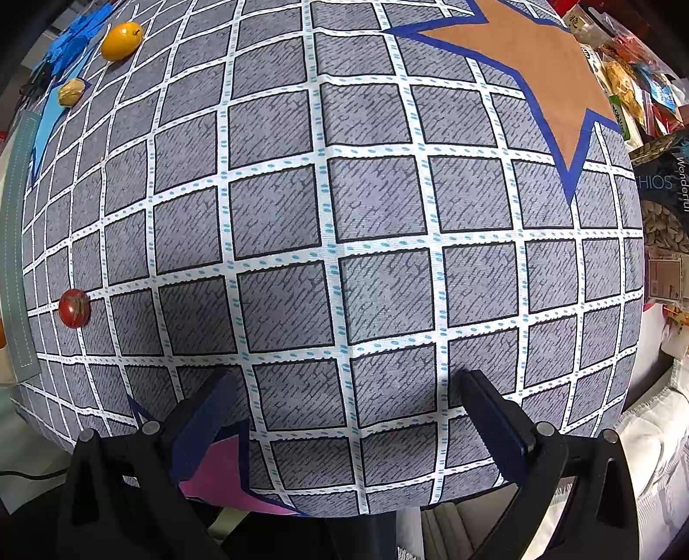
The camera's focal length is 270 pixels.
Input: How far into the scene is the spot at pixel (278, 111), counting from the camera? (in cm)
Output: The spot at pixel (278, 111) appears at a camera distance of 11 cm.
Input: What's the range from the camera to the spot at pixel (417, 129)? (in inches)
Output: The spot at pixel (417, 129) has a depth from the camera of 4 in.
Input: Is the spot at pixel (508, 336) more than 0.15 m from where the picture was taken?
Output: no
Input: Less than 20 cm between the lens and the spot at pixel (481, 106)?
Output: yes
